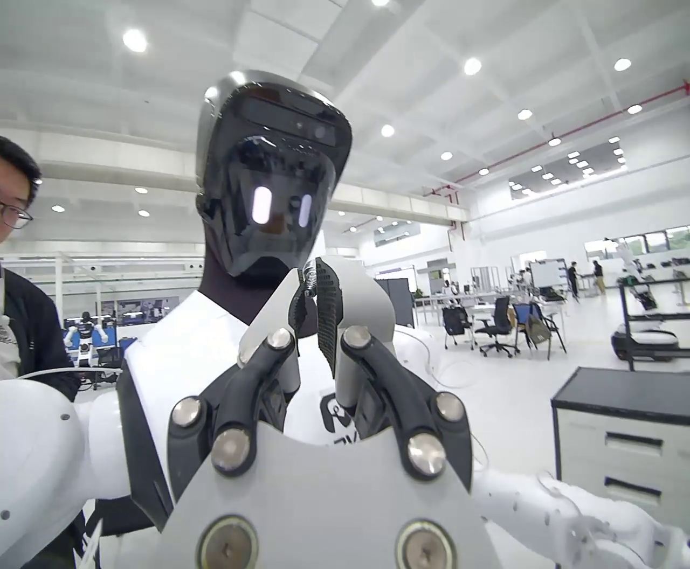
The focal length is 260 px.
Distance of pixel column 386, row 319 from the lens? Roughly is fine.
roughly 0.1 meters

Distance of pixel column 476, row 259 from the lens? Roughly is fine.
roughly 6.6 meters

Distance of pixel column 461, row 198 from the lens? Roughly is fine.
roughly 7.0 meters

